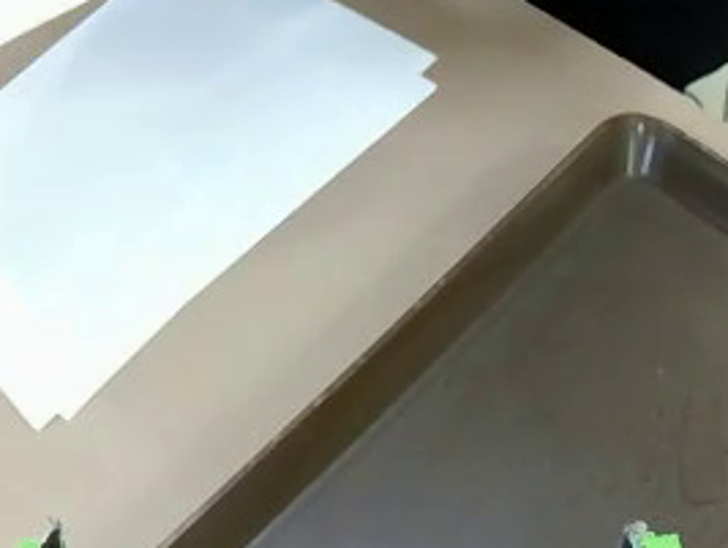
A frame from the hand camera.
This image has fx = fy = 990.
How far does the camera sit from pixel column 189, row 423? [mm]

around 471 mm

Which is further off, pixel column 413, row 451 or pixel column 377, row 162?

pixel column 377, row 162

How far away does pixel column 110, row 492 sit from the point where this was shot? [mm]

around 455 mm

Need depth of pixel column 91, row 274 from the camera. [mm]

around 519 mm

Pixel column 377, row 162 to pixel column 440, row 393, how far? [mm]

around 146 mm

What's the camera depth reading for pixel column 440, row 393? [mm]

around 463 mm

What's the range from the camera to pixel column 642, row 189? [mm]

around 514 mm

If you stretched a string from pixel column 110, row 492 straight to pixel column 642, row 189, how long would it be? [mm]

around 315 mm

